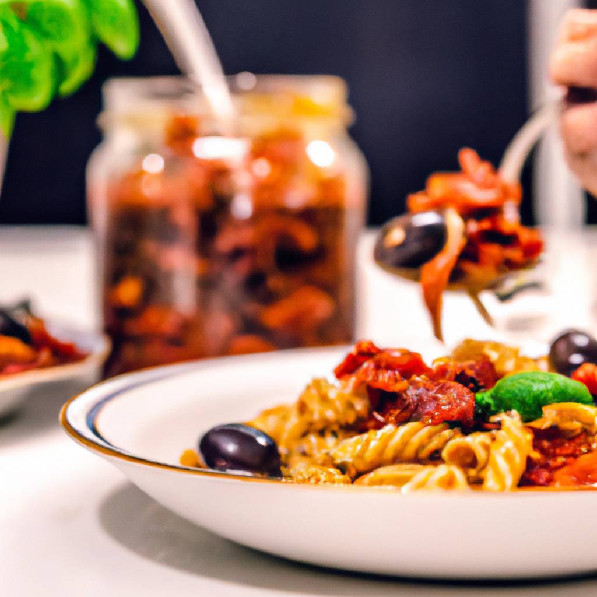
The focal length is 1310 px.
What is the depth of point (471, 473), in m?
0.337
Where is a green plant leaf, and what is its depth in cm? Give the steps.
Position in the image: (530, 394)
Edges: (474, 400), (586, 387)
Apparent size = √((586 − 474)² + (400 − 387)²) = 113 px
Physical size ≈ 3.0 cm
Distance = focal length × physical size / apparent size = 1310 × 3.0 / 113 = 34.8 cm
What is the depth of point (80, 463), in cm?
42.0
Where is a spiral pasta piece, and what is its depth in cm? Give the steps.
Position in the image: (390, 446)
Edges: (332, 458), (459, 432)
Apparent size = √((459 − 332)² + (458 − 432)²) = 130 px
Physical size ≈ 3.5 cm
Distance = focal length × physical size / apparent size = 1310 × 3.5 / 130 = 35.3 cm
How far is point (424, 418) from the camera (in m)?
0.352
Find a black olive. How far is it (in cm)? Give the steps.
Position in the image: (240, 450)
Edges: (199, 441), (279, 459)
Apparent size = √((279 − 199)² + (459 − 441)²) = 82 px
Physical size ≈ 2.3 cm
Distance = focal length × physical size / apparent size = 1310 × 2.3 / 82 = 36.7 cm
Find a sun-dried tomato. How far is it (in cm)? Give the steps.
Position in the image: (466, 188)
Edges: (408, 197), (519, 184)
Apparent size = √((519 − 408)² + (197 − 184)²) = 112 px
Physical size ≈ 3.7 cm
Distance = focal length × physical size / apparent size = 1310 × 3.7 / 112 = 43.3 cm
